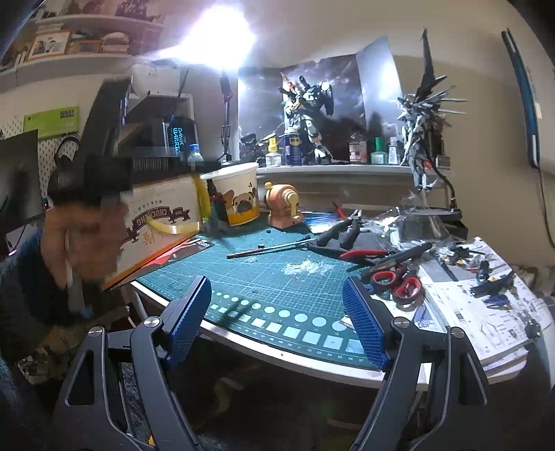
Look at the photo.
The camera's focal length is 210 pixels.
<question>I need the actual distance from pixel (186, 224) to pixel (371, 194), not the on-screen one. [mm] Roughly is fine.</question>
<answer>518 mm.</answer>
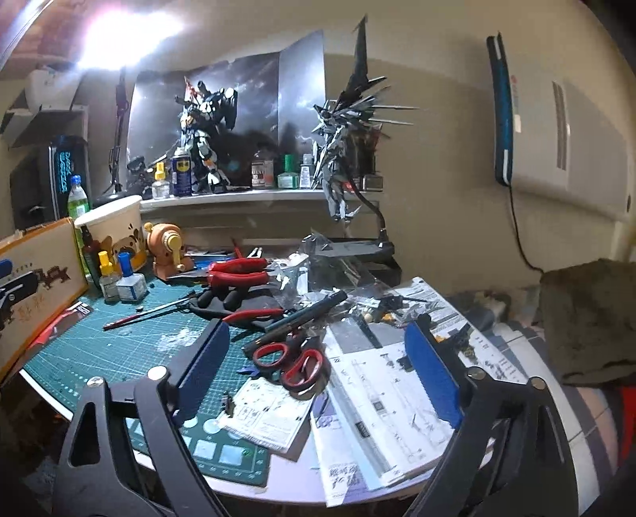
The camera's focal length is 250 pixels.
<question>I need the actual distance from pixel (415, 97) to pixel (419, 237), not the on-screen one. [mm] Roughly is fine.</question>
<answer>402 mm.</answer>
